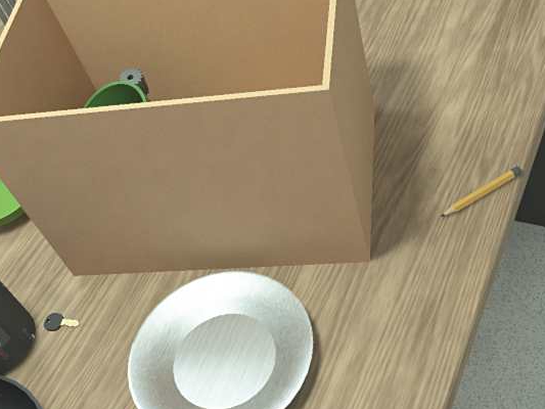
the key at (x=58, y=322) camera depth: 772 millimeters
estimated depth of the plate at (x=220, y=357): 705 millimeters
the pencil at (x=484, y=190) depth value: 747 millimeters
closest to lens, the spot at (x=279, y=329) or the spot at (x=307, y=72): The spot at (x=279, y=329)
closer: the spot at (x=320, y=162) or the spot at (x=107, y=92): The spot at (x=320, y=162)
